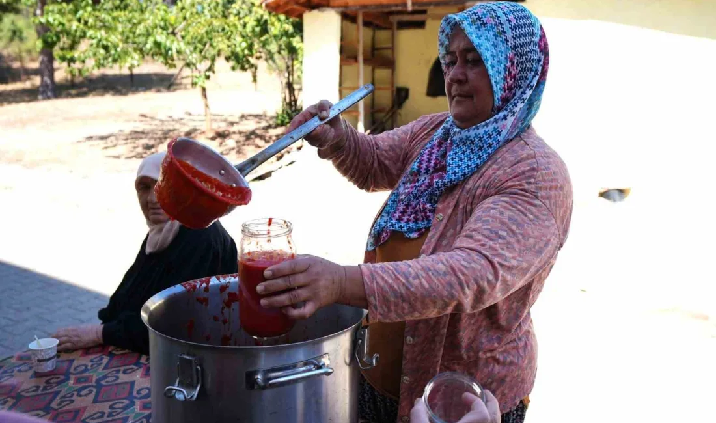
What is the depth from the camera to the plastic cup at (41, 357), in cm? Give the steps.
Opposite edges: (44, 338), (43, 373)
Real size across the view ≈ 16.9 cm
Apparent size = sqrt((44 - 43)^2 + (373 - 338)^2) = 35 px
Focal length ≈ 580 px
Distance from the camera = focal length * real size / apparent size = 580 * 16.9 / 35 = 280.1 cm
